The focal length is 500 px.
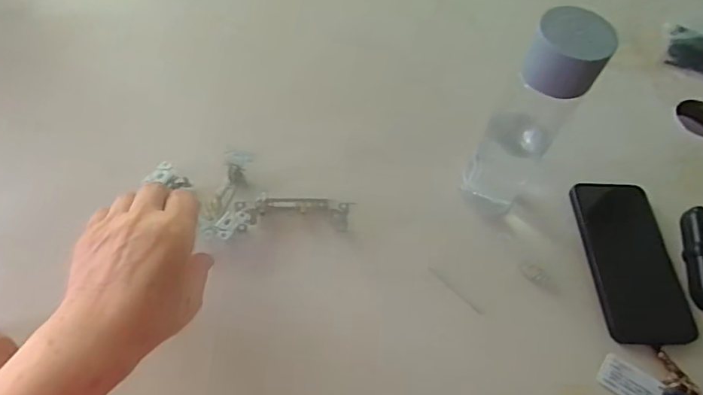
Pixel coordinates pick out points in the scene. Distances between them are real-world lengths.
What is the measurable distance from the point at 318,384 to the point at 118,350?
193 mm

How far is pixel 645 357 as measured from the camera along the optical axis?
0.43 meters

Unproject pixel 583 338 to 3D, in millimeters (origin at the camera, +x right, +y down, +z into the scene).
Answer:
(200, 122, 435)

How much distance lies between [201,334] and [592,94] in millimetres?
584

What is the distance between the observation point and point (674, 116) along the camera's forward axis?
1.989ft

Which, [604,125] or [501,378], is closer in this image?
[501,378]

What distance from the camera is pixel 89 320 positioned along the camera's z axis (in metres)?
0.28

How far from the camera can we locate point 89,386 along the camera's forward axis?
0.865 ft

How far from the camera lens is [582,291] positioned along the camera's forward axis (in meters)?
0.46

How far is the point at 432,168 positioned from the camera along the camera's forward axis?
50.2 cm

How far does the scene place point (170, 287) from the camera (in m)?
0.31

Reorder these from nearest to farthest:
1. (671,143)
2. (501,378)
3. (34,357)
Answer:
1. (34,357)
2. (501,378)
3. (671,143)

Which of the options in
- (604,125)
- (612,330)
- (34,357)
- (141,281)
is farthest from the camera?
(604,125)

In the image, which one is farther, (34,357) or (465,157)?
(465,157)

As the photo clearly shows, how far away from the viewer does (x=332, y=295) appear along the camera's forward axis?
1.456 feet

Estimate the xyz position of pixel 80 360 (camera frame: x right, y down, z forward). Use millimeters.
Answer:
(-148, 89, 263)

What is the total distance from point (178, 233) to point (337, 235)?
172 millimetres

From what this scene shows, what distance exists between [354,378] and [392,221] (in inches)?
5.84

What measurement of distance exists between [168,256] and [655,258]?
44.7cm

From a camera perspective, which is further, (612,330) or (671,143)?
(671,143)

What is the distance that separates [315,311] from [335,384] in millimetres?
65

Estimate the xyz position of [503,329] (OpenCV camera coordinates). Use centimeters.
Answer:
(13.1, 11.4, 43.3)

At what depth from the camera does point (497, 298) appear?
448 millimetres
